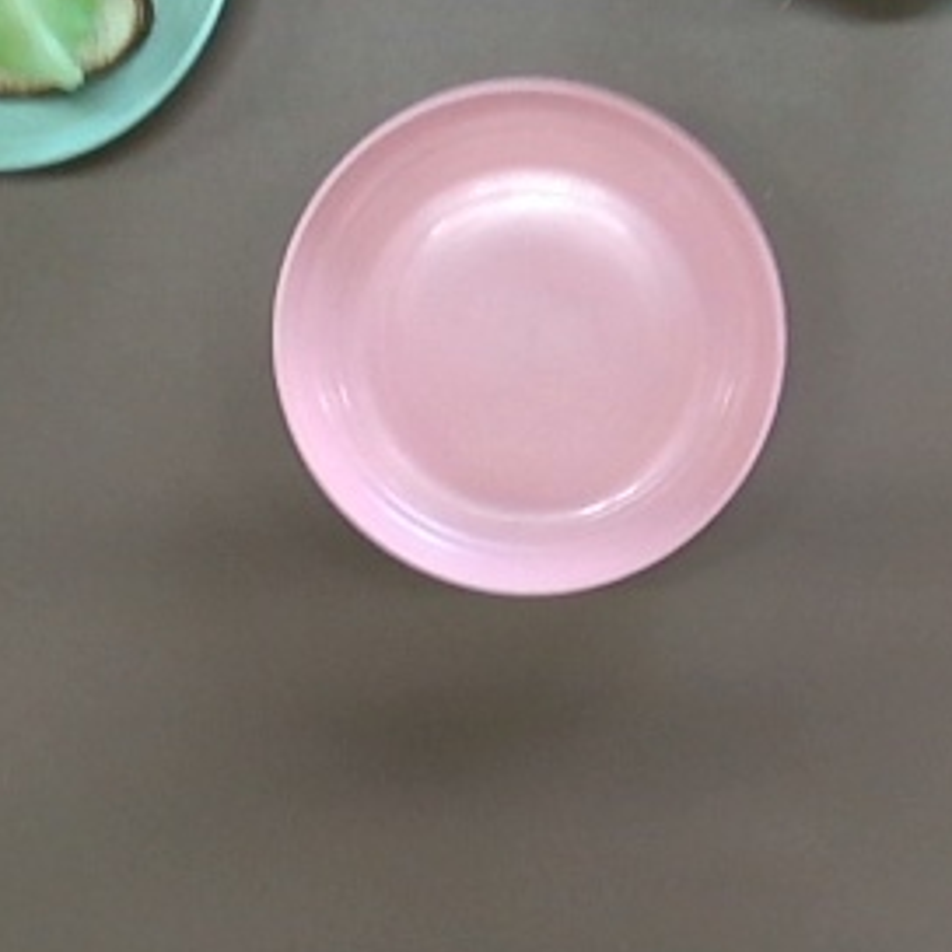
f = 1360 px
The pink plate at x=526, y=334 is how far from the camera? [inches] ~21.5 inches
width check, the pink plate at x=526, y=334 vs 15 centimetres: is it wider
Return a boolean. True
